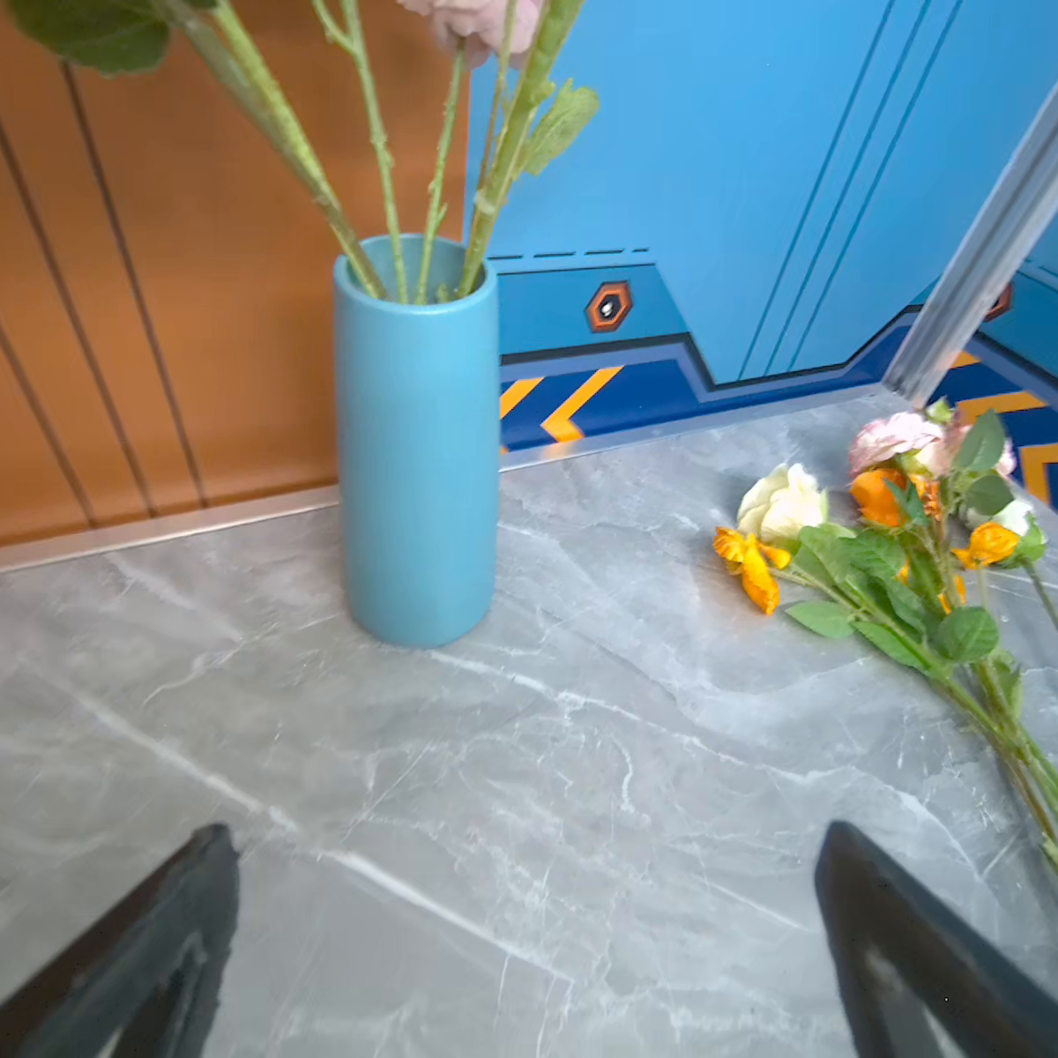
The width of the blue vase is 0.079 m.
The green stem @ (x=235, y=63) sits 0.158 m from the camera.
